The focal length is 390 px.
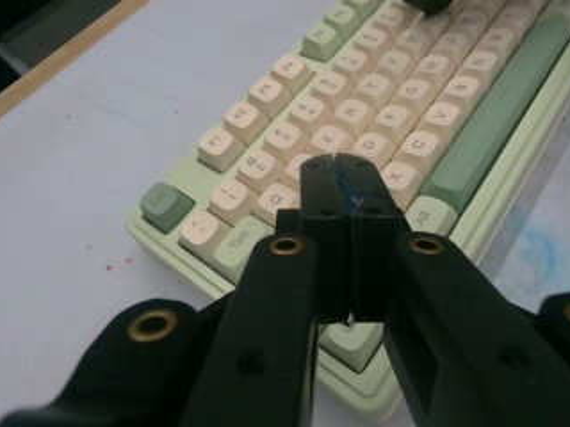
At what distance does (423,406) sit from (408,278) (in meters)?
0.023

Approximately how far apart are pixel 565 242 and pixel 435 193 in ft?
0.188

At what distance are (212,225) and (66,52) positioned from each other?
1.240ft

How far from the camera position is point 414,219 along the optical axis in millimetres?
142

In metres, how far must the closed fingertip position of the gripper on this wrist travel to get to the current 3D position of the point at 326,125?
0.080

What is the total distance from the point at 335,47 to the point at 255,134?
6.9 cm

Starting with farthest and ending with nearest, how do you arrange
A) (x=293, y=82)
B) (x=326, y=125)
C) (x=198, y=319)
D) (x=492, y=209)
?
1. (x=293, y=82)
2. (x=326, y=125)
3. (x=492, y=209)
4. (x=198, y=319)

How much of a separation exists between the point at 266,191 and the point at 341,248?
0.280 ft

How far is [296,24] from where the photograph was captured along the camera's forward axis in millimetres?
295

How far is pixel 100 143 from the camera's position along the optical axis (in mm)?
285

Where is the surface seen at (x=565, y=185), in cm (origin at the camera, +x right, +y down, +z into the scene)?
(12.2, -1.2, 15.9)

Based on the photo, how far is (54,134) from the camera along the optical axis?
12.26 inches

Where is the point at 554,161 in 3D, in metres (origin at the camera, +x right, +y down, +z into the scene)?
(0.123, -0.024, 0.167)

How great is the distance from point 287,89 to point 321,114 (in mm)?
29

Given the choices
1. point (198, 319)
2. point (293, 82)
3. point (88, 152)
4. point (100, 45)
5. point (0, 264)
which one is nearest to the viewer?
point (198, 319)

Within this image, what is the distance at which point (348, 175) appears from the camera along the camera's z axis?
103 mm

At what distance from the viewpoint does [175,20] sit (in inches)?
14.11

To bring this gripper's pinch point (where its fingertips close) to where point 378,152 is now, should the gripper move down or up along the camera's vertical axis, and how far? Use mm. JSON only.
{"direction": "up", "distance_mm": 22}

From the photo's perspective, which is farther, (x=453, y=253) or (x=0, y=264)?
(x=0, y=264)

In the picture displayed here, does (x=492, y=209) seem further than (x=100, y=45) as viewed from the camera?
No

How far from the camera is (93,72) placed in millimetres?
349

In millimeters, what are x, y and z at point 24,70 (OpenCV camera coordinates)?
(-904, -499, 1408)

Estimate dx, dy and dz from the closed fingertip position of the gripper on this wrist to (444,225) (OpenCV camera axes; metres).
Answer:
(0.046, 0.009, 0.033)

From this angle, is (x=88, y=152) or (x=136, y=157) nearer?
(x=136, y=157)

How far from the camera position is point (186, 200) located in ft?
0.590

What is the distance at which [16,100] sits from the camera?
393 mm

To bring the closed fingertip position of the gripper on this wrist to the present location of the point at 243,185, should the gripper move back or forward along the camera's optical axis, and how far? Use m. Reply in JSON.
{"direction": "forward", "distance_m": 0.063}
